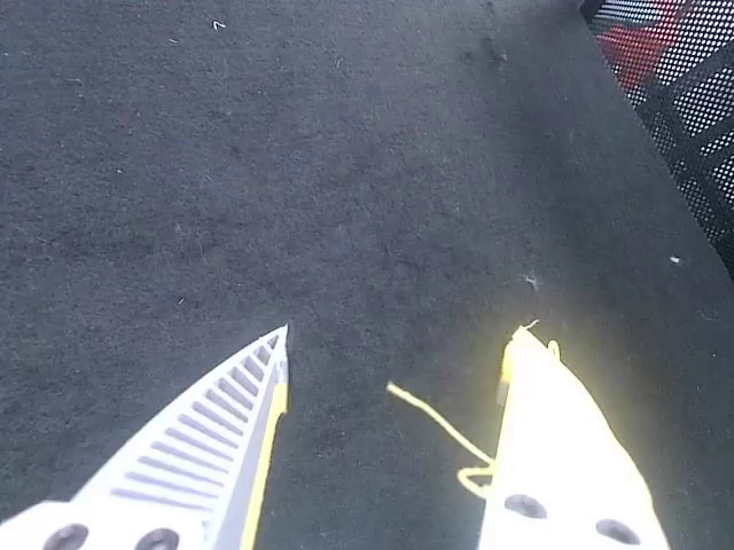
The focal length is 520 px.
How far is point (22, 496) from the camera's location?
171mm

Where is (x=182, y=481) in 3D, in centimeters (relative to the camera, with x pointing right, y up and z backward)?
(-3.0, -3.8, -9.2)

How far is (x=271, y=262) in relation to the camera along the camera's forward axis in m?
0.238

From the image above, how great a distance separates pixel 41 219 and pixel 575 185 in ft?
1.002

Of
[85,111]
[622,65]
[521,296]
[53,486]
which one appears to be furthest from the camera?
[622,65]

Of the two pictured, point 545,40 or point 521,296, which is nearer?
point 521,296

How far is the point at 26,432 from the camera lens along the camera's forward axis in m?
0.178

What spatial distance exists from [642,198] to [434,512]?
0.890ft

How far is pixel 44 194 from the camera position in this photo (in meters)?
0.210

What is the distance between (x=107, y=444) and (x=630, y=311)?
29.0cm

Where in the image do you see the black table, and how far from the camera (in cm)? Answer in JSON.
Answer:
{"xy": [229, 173], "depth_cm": 24.7}

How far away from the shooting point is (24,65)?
22.8cm

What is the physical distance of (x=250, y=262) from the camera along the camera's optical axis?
23.4 cm

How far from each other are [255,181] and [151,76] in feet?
0.232

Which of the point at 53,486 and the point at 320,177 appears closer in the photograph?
the point at 53,486

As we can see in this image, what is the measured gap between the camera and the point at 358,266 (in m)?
0.256

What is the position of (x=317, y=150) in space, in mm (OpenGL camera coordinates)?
(-19, 61, -274)

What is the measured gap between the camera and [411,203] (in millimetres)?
284
